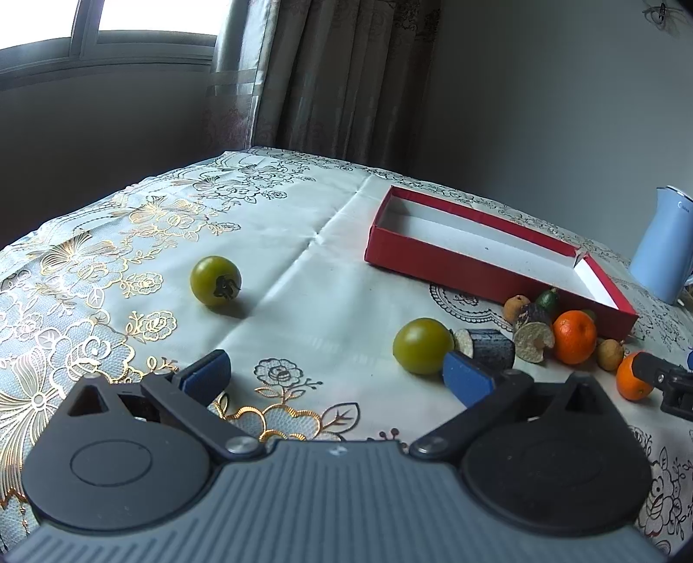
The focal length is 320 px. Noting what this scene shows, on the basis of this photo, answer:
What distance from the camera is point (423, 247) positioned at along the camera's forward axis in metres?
0.26

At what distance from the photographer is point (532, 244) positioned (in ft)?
1.31

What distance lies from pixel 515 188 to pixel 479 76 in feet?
1.58

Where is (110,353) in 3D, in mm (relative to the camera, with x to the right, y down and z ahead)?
(-124, 43, 141)

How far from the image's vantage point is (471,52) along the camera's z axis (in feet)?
3.30

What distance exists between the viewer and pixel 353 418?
140 millimetres

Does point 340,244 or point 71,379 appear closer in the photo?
point 71,379

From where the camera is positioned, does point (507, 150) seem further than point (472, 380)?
Yes

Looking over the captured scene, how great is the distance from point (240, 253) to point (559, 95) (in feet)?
4.14

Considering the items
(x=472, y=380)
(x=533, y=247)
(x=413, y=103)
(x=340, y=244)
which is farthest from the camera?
(x=413, y=103)

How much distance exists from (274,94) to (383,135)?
0.63 m

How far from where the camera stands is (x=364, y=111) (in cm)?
93.7

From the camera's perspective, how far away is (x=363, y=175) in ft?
1.88

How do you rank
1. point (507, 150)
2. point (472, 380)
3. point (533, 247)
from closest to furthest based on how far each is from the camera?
point (472, 380) < point (533, 247) < point (507, 150)

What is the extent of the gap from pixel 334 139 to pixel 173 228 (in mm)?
728

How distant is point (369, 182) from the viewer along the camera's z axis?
538 mm

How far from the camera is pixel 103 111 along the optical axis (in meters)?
0.53

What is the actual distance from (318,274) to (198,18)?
0.84 meters

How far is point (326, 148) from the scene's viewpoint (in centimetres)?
89.6

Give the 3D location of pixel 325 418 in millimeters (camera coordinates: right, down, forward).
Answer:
(-5, 67, 139)

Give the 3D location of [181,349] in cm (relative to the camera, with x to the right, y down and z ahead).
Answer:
(-8.6, 4.2, 16.0)

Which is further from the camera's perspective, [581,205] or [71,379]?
[581,205]

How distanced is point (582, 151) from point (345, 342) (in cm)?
121.5
